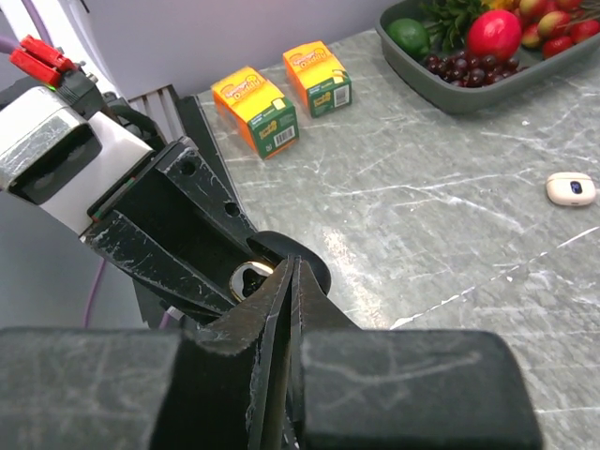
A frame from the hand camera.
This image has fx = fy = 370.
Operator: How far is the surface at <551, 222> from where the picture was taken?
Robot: Approximately 0.462m.
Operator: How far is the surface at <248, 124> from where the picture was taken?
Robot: Approximately 0.510m.
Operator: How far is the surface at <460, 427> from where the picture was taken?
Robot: Approximately 0.029m.
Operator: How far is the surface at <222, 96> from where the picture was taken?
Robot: Approximately 0.544m.
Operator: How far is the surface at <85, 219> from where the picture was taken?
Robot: Approximately 0.191m.
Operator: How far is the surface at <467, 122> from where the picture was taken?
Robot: Approximately 0.558m.
